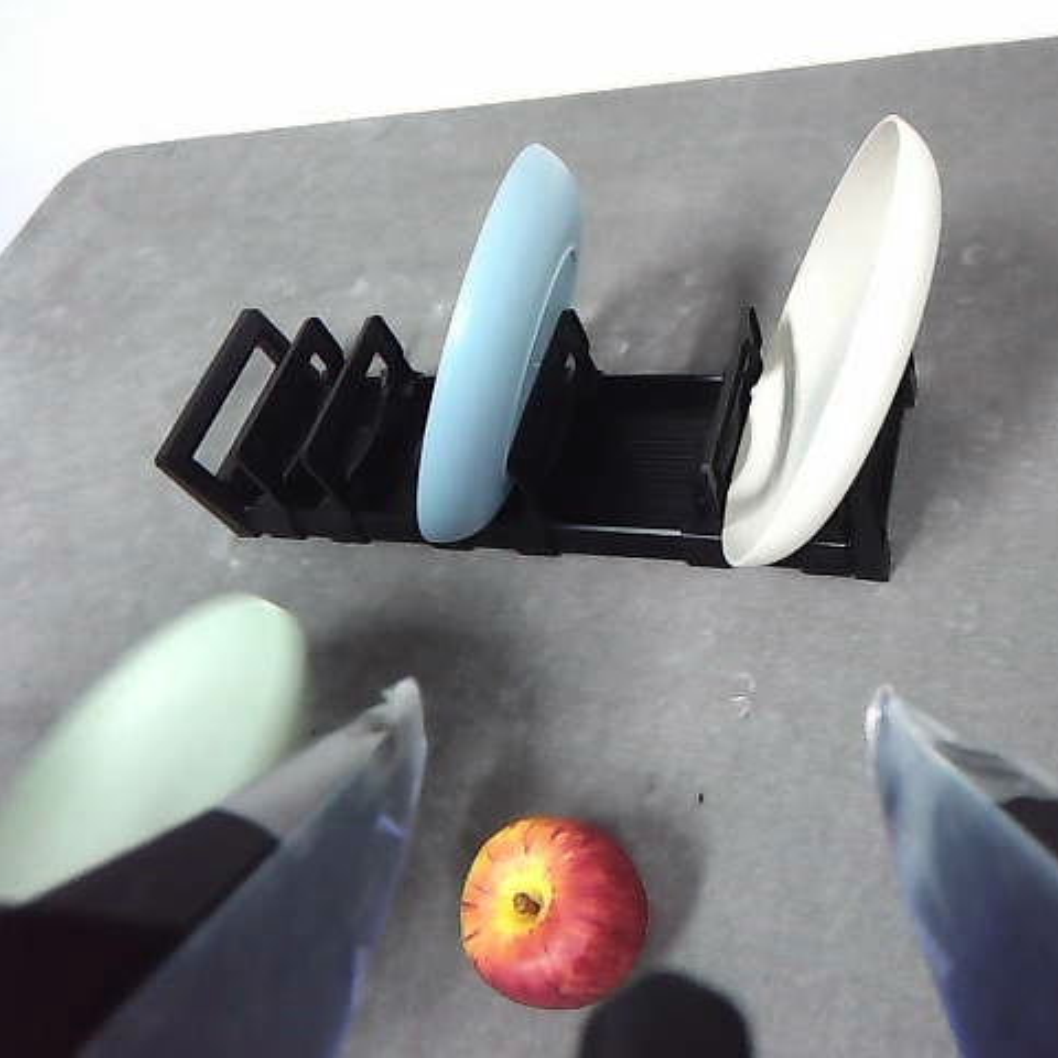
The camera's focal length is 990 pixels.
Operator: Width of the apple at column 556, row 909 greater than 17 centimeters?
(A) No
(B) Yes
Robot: (A)
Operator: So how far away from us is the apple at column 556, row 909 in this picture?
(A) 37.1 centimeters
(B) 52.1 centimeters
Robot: (A)
